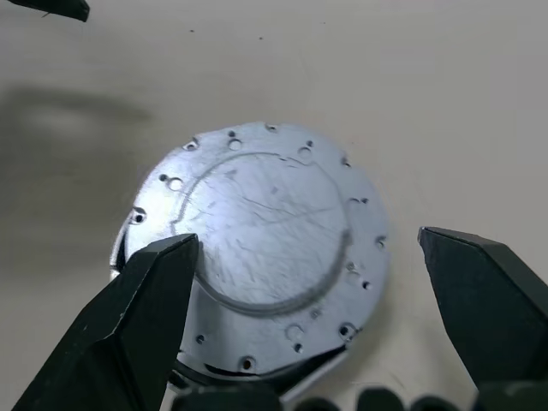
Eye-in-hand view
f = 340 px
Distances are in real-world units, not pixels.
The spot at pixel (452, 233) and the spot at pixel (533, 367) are 0.038 meters apart.
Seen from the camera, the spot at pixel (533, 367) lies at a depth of 0.061 meters.
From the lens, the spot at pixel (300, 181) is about 0.111 meters away.
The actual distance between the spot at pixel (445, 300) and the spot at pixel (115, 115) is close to 0.175 meters.
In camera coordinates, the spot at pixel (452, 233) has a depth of 0.092 meters.
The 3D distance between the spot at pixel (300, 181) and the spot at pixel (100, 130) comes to 0.121 meters.
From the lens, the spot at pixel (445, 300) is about 0.086 meters away.
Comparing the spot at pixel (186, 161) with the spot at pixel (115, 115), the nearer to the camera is the spot at pixel (186, 161).
